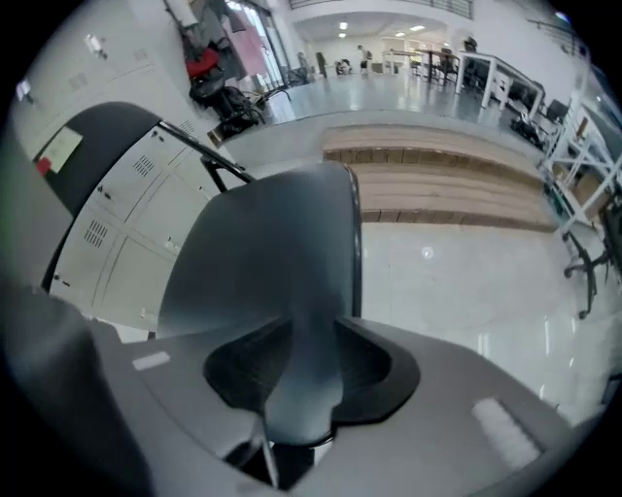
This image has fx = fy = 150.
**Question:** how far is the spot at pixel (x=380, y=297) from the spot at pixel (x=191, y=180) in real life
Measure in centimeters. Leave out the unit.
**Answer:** 94.4

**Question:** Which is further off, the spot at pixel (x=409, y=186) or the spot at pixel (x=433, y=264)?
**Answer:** spot at pixel (x=409, y=186)

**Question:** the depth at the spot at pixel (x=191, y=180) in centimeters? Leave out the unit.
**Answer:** 51.8

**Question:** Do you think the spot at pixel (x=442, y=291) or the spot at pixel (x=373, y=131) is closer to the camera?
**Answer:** spot at pixel (x=442, y=291)

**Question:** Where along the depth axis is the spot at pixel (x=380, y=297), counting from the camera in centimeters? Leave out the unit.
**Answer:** 50.6

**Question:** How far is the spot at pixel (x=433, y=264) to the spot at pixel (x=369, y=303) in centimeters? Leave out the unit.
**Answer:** 32.0

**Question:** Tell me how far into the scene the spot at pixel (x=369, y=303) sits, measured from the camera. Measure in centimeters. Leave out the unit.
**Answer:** 50.6

